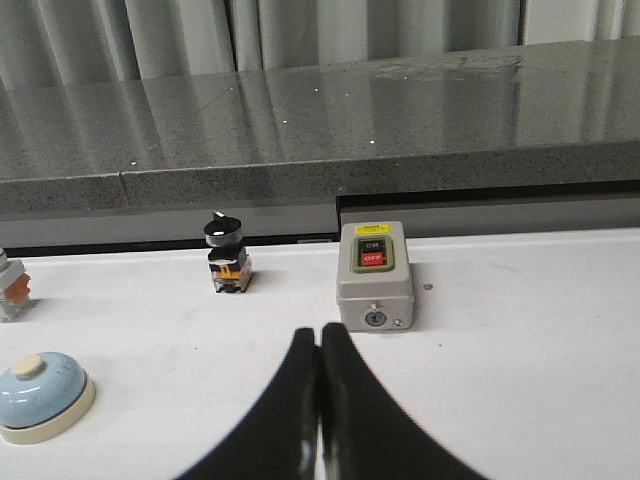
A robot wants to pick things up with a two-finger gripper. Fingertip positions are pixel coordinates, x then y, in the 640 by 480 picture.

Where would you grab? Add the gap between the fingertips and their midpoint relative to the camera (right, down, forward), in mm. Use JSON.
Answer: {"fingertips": [[329, 279], [420, 276]], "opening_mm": 79, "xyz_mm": [50, 43, 425]}

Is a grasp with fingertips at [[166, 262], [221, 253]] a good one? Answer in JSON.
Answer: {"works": false, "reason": "finger_hits_object"}

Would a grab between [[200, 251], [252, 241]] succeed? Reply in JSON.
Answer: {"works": true}

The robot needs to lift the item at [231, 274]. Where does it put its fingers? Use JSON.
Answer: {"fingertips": [[197, 253], [256, 240]]}

